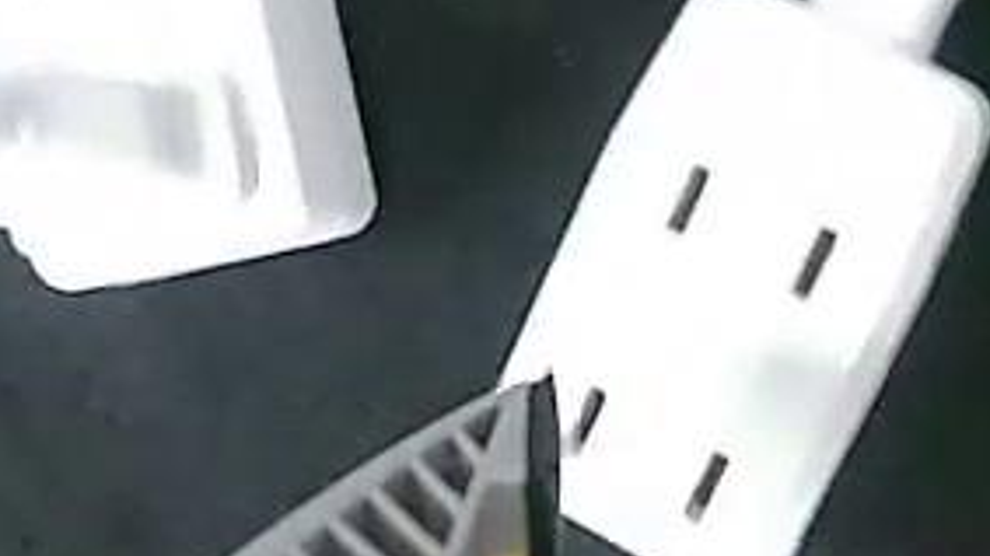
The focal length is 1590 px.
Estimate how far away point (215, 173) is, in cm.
14.3
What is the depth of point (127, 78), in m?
0.142
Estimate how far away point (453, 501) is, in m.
0.109
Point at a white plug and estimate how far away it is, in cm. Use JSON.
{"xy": [792, 155], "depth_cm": 12.6}
